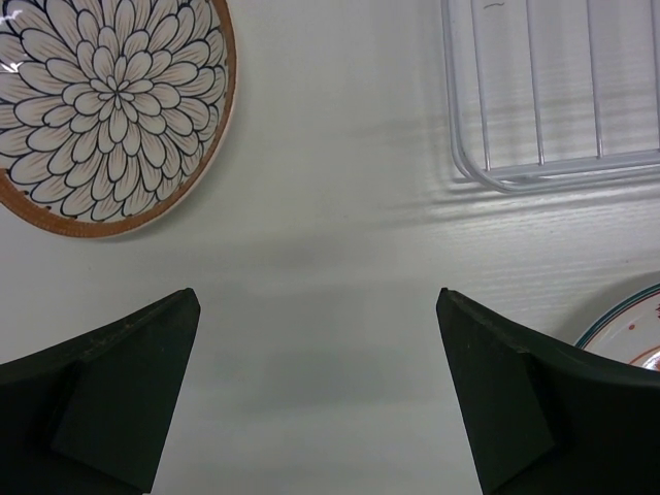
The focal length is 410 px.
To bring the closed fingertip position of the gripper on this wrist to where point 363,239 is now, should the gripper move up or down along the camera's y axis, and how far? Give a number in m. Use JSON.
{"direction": "up", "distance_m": 0.024}

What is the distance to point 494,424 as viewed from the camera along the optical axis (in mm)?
98

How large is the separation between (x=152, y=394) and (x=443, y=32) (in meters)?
0.254

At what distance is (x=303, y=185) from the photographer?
0.268m

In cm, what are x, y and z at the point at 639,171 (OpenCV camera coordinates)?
(18.0, -4.5, 23.6)

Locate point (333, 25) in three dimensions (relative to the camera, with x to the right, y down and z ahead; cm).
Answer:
(0.0, -14.5, 26.2)

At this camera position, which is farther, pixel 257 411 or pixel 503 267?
pixel 257 411

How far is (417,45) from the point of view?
10.00 inches

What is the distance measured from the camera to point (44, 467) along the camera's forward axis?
71 mm

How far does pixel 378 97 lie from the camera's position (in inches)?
10.19

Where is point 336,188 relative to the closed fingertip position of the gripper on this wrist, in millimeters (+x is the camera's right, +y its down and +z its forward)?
(9, -58, 116)

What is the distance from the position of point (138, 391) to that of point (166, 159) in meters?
0.207

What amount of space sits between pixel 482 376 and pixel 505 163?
0.179 m

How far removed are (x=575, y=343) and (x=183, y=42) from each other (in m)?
0.314

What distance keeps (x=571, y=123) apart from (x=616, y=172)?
3.9cm

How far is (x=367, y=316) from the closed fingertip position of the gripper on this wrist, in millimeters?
122

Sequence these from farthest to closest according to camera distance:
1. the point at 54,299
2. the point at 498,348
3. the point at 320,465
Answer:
the point at 54,299
the point at 320,465
the point at 498,348

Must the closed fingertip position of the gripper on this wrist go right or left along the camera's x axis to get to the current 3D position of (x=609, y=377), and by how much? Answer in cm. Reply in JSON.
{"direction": "right", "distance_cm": 5.1}

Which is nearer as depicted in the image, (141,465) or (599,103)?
(141,465)

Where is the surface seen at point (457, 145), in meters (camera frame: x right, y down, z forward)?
(0.077, -0.064, 0.252)

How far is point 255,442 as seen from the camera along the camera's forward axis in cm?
28.0

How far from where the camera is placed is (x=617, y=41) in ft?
0.773

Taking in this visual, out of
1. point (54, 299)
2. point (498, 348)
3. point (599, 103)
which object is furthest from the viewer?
point (54, 299)

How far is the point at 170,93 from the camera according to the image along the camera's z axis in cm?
27.3

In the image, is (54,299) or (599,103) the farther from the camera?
(54,299)

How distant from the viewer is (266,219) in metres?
0.273

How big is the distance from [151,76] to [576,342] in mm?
323
